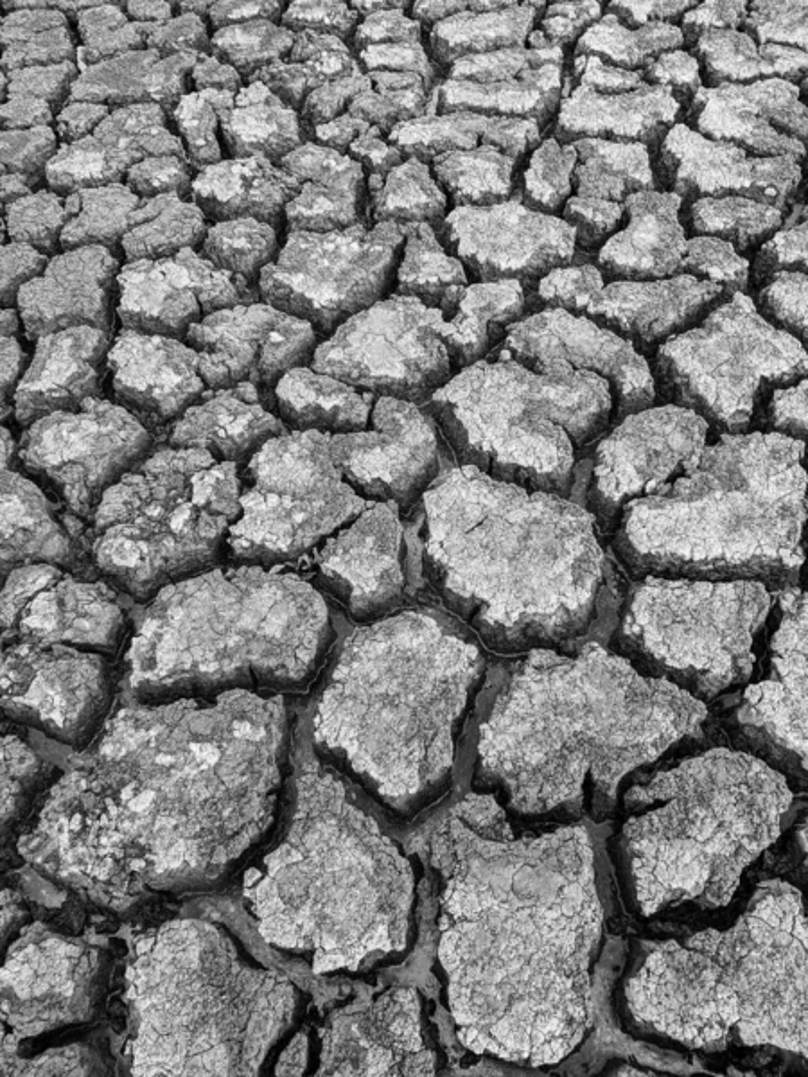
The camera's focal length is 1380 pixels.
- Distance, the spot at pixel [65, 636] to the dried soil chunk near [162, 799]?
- 17.4 cm
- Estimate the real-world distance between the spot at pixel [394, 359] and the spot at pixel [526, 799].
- 45.8 cm
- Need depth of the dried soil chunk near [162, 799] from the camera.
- 107.3 cm
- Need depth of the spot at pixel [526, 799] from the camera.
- 107.9 cm
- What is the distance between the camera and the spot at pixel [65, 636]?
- 115.5 cm
